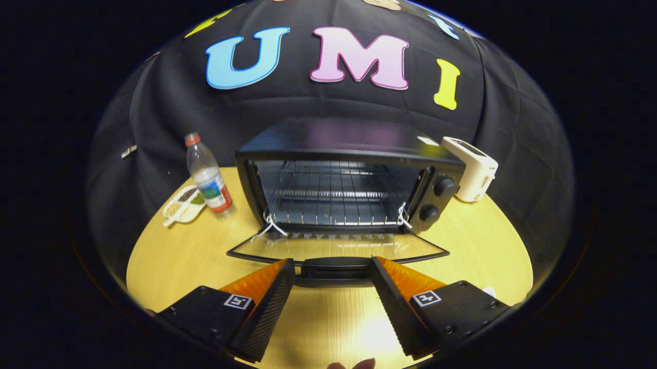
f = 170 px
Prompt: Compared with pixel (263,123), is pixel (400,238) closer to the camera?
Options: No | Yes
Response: Yes

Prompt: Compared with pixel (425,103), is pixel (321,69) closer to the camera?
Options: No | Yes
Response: Yes

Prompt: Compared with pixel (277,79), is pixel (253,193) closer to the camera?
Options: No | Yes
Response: Yes

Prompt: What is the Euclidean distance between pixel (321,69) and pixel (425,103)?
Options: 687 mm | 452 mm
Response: 452 mm

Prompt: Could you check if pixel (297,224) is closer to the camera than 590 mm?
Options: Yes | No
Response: Yes

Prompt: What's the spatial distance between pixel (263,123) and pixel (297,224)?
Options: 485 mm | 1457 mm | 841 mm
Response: 485 mm

